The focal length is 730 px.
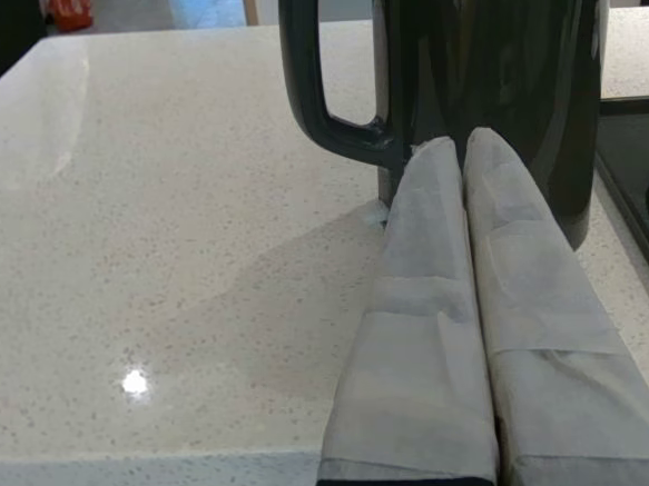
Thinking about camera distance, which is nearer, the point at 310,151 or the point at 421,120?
the point at 421,120

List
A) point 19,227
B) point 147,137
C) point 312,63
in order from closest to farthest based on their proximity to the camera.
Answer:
point 312,63 → point 19,227 → point 147,137

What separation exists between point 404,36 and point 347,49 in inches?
15.36

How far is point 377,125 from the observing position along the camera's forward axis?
44.1 centimetres

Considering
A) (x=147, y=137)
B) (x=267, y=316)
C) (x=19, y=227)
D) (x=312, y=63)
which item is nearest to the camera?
(x=312, y=63)

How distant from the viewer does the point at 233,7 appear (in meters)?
3.88

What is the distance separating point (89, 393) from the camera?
0.41 metres

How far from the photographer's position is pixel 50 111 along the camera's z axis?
2.314ft

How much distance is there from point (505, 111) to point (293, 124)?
280 mm

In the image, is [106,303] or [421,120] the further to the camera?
[106,303]

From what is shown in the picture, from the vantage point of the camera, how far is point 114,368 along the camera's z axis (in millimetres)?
423

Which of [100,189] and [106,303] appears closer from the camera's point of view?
[106,303]

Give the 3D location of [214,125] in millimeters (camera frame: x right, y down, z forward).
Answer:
(-96, -106, 654)

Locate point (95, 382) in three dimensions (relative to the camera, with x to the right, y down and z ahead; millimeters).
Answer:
(-124, 76, 417)

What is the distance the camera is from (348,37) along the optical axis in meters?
0.81

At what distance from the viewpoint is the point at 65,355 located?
43.5 centimetres

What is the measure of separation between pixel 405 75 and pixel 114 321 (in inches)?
9.01

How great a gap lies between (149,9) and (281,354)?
12.928 ft

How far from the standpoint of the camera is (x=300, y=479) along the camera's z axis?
379 millimetres

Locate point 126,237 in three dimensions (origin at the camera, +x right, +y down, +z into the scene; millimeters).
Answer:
(-136, -5, 523)

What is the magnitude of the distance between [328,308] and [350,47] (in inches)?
16.50

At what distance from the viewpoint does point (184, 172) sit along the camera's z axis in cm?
58.8

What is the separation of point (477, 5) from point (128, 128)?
395 mm
